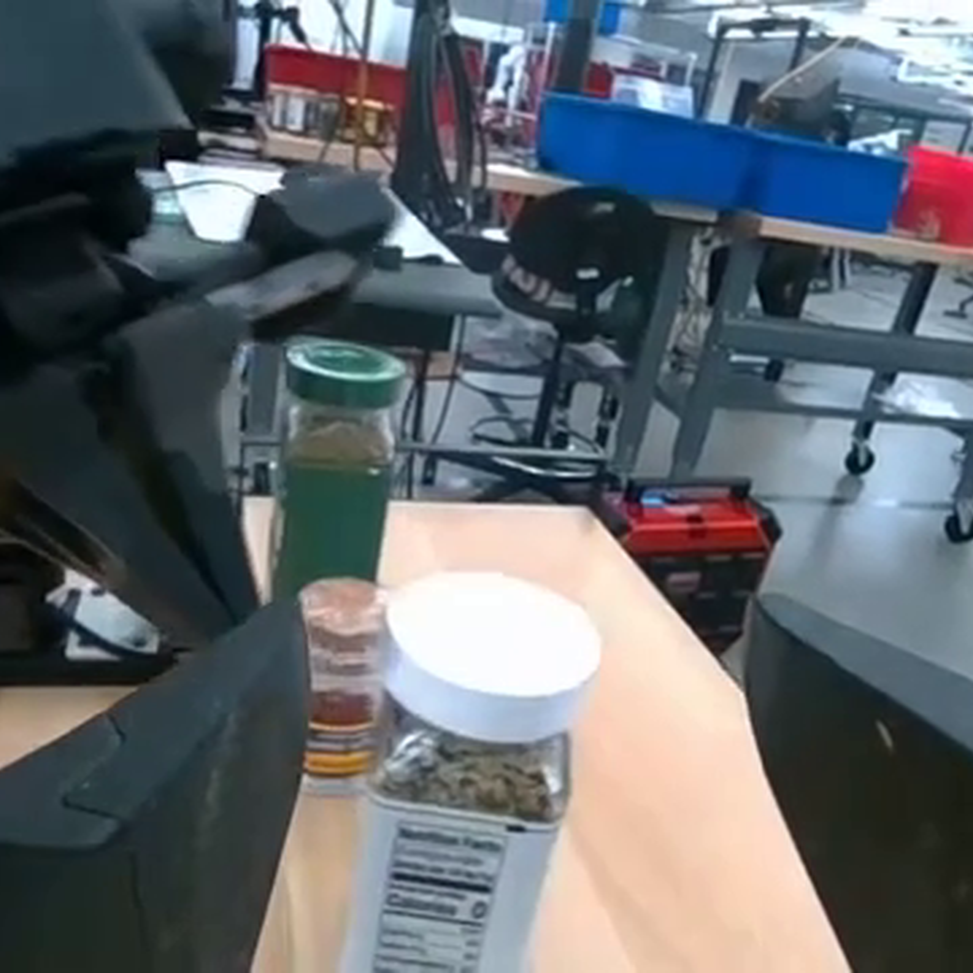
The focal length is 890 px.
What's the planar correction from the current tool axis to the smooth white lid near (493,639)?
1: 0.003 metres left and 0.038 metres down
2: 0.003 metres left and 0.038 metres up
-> 1
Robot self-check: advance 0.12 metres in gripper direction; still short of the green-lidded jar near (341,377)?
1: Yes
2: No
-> 1
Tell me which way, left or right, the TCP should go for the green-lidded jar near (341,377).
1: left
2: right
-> 1
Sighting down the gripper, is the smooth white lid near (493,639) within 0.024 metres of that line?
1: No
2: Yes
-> 1
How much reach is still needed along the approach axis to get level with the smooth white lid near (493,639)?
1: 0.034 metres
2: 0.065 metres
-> 2
